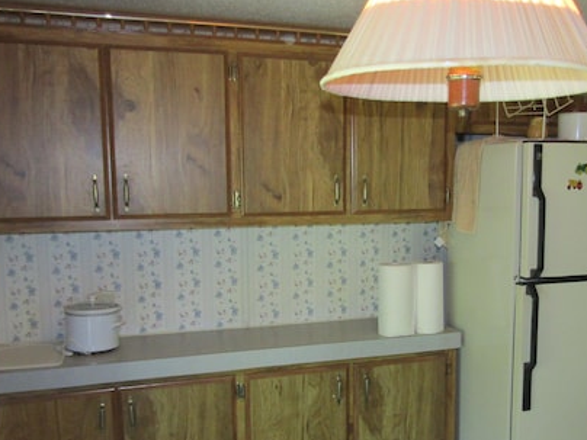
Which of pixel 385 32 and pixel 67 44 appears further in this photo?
pixel 67 44

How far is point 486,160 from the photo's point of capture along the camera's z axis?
103 inches

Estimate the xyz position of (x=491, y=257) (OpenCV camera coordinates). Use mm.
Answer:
(844, 160, 2540)

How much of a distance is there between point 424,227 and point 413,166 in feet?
1.44

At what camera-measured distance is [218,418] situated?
2456mm

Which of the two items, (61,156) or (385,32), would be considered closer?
(385,32)

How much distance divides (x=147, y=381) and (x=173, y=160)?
0.88 metres

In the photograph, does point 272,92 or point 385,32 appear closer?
point 385,32

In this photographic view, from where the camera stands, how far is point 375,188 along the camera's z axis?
275 cm

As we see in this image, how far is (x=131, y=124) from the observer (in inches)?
98.8

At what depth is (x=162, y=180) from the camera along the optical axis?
2546 millimetres

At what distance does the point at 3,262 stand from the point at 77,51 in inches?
37.1

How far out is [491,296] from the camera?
8.33 feet

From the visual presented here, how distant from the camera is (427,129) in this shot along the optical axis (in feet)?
9.18

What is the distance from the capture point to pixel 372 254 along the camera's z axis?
3082mm

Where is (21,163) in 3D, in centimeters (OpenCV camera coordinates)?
(-101, -21, 243)

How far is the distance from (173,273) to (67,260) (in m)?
0.44

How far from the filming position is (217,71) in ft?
8.45

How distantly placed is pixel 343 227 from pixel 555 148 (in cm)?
109

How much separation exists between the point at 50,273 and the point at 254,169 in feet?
3.27

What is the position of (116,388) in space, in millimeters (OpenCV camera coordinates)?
(-669, 645, 2374)
